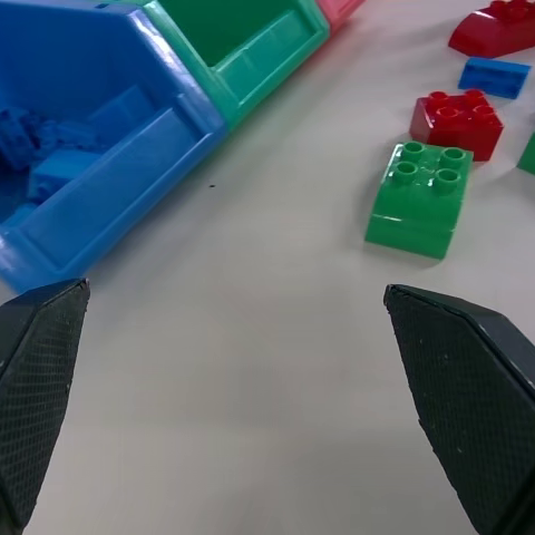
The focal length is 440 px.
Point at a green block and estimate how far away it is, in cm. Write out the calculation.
Pixel: (421, 194)
Edge pixels: (381, 186), (460, 207)
Apparent span = sqrt((460 - 381)**2 + (207 - 186)**2) = 82 px
Physical span ~ 3.2 cm
Depth = focal length * physical span / apparent span = 440 * 3.2 / 82 = 17.2 cm
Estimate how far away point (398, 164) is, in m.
0.191
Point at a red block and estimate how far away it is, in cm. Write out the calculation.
Pixel: (460, 122)
Edge pixels: (416, 104), (501, 134)
Apparent span = sqrt((501 - 416)**2 + (134 - 104)**2) = 90 px
Physical span ~ 4.4 cm
Depth = focal length * physical span / apparent span = 440 * 4.4 / 90 = 21.5 cm
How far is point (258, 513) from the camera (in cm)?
11.5
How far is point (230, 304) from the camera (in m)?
0.177
